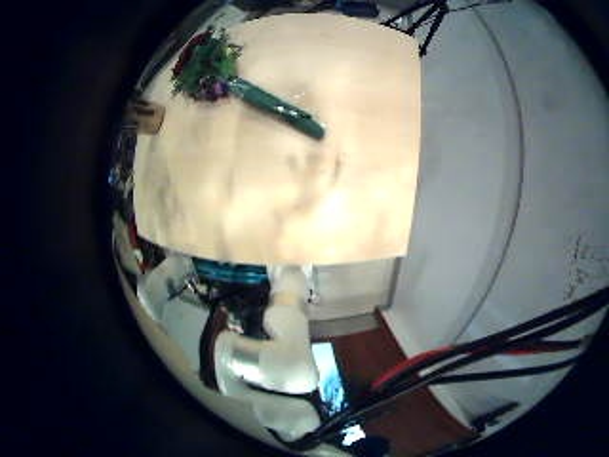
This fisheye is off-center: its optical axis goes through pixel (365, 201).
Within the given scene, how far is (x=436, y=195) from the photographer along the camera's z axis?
952 millimetres

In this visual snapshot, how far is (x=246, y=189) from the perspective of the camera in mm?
268

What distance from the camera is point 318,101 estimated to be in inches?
11.17

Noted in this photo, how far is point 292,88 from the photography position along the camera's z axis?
0.256 meters

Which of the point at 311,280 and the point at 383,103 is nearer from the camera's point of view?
the point at 383,103

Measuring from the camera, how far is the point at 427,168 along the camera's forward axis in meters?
1.039

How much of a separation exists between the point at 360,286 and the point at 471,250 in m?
1.283

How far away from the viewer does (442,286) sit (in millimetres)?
841

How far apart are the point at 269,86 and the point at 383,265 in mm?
1720

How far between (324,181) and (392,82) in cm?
33.9

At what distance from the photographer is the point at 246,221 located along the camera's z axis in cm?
27.9

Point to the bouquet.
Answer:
(238, 80)

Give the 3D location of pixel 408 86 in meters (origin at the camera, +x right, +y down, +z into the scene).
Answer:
(0.128, -0.342, 0.344)

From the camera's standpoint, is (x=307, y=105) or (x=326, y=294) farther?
(x=326, y=294)

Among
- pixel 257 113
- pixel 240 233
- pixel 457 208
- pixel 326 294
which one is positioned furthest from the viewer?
pixel 326 294

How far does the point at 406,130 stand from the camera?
367 millimetres

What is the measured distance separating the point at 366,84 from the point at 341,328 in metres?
2.179

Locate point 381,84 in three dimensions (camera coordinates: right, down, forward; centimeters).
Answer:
(4.4, -31.7, 31.9)
